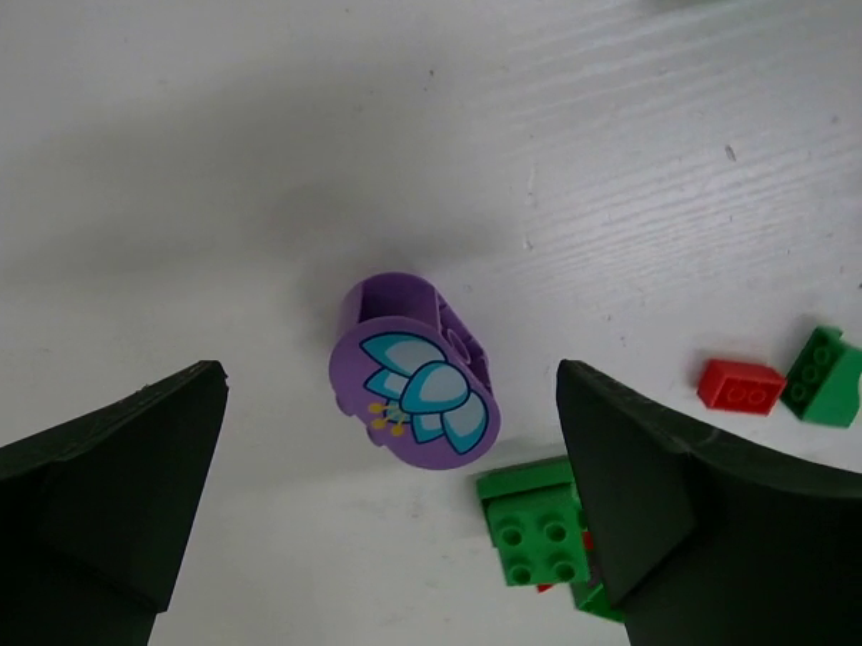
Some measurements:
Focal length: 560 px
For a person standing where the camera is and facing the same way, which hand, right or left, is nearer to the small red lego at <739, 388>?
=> right
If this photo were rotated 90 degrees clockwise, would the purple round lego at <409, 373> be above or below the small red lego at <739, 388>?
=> above
